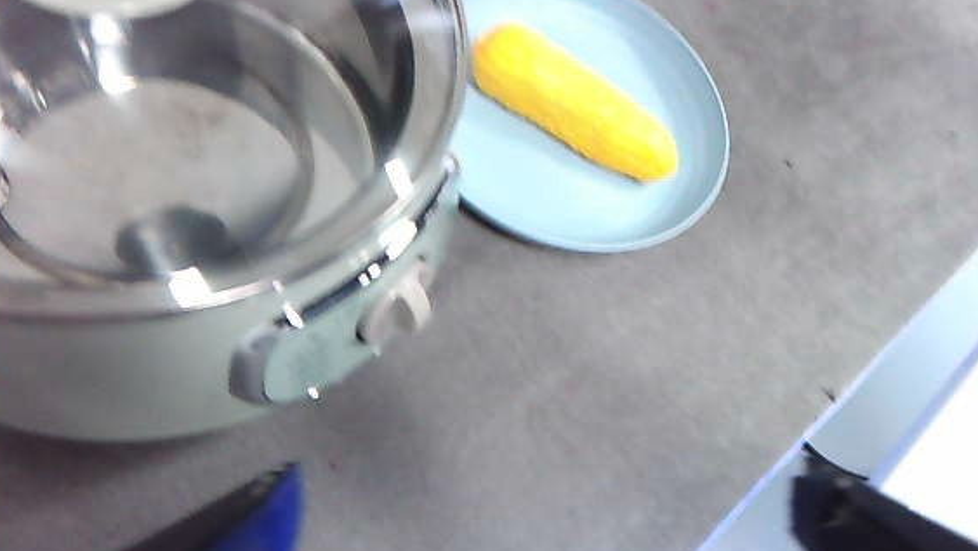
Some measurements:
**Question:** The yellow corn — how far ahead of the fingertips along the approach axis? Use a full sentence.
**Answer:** In the gripper's forward direction, the gap from the tips to the yellow corn measures 35.2 cm.

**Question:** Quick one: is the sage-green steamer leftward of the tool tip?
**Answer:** Yep

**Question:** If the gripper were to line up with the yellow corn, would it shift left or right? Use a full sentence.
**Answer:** The yellow corn lies to the gripper's right.

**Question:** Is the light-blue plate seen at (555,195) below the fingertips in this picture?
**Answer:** Nope.

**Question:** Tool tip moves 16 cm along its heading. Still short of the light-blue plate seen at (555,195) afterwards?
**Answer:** Yep

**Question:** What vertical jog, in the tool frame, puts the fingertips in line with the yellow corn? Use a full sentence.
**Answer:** The vertical component of the yellow corn's offset from the gripper axis, in the wrist image, is 3.4 cm up.

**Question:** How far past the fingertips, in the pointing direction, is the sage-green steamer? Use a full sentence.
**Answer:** Measured along the approach axis, the fingertips are short of the sage-green steamer by 12.6 cm.

